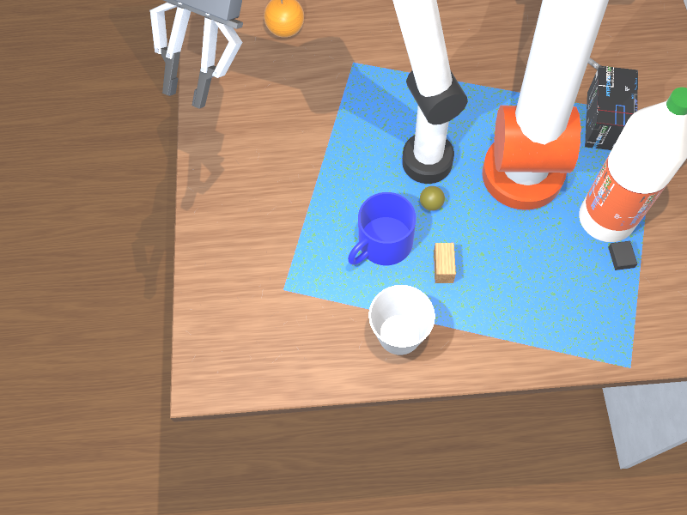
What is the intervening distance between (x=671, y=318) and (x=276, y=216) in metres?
0.62

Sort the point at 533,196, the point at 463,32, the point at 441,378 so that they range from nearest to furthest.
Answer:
1. the point at 441,378
2. the point at 533,196
3. the point at 463,32

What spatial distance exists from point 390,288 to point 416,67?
0.30 meters

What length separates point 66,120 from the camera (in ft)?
7.92

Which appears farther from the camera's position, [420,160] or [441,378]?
[420,160]

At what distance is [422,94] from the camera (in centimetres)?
100.9

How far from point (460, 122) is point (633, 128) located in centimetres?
35.5

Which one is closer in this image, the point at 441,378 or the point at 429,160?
the point at 441,378

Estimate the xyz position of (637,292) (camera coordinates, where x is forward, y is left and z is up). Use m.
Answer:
(1.102, -0.445, -0.053)

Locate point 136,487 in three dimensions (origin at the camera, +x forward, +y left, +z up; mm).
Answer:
(1923, 547, -608)

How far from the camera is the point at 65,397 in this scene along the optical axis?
202.9 cm

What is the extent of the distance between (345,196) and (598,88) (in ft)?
1.45

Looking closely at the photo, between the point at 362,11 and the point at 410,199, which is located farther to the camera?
the point at 362,11

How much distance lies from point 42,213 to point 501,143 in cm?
167.3

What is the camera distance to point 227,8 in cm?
75.4

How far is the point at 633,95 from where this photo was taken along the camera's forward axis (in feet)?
3.81

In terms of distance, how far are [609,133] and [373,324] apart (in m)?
0.50

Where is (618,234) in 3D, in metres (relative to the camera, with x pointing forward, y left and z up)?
(1.114, -0.420, 0.035)

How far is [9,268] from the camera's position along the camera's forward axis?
2.20m

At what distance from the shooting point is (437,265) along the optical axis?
1.09 m

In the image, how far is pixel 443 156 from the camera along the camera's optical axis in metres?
1.17

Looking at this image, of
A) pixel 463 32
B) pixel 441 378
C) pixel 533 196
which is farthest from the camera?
pixel 463 32

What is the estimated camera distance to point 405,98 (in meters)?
1.26
